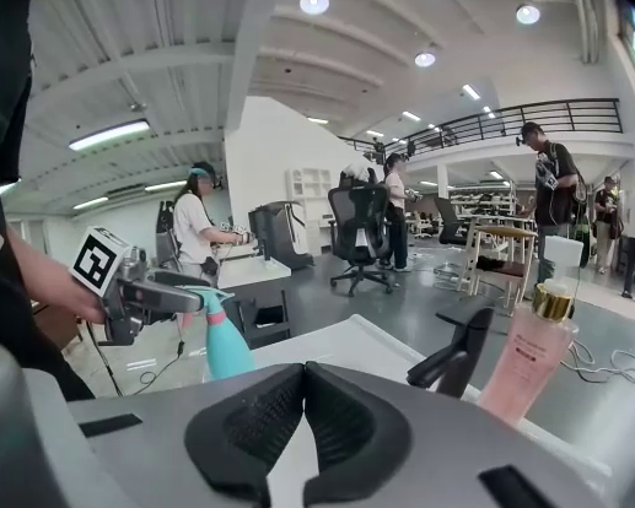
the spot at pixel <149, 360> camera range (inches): 49.6
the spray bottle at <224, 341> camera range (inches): 10.4
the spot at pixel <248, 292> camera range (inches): 39.3
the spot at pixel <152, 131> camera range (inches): 86.3
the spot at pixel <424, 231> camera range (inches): 236.1
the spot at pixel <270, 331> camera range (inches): 44.0
